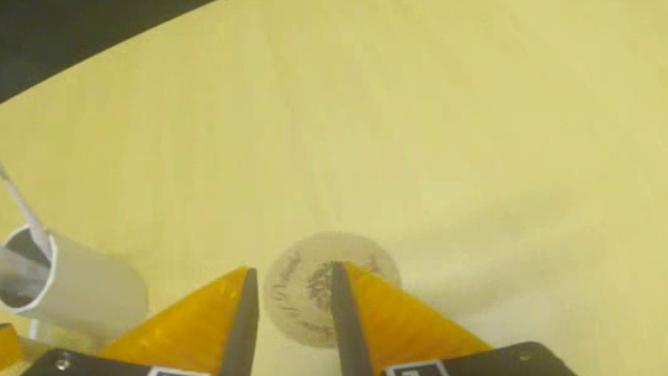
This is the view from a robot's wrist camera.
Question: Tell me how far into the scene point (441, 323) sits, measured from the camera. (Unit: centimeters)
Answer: About 11.1 cm.

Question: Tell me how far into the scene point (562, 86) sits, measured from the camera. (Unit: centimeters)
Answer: About 27.5 cm.

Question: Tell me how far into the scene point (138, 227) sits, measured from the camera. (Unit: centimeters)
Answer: About 32.6 cm.

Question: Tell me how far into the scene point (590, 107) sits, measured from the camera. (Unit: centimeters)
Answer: About 25.8 cm.

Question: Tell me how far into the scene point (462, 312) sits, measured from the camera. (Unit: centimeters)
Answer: About 22.2 cm.

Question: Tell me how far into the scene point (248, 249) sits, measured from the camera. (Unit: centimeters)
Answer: About 28.6 cm.

